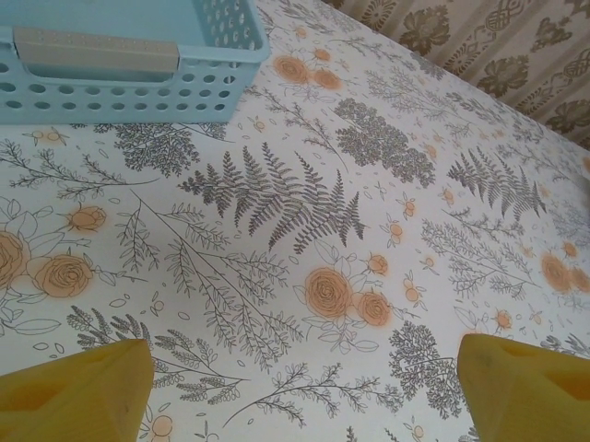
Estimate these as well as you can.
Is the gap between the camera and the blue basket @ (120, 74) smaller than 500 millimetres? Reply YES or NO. YES
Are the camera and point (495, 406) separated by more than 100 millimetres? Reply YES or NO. NO
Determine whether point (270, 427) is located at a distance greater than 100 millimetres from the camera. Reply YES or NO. YES
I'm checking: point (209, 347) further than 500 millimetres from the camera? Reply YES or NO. NO
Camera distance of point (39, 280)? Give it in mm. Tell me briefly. 206 millimetres from the camera.
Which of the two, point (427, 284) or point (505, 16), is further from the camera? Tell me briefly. Point (505, 16), by depth.
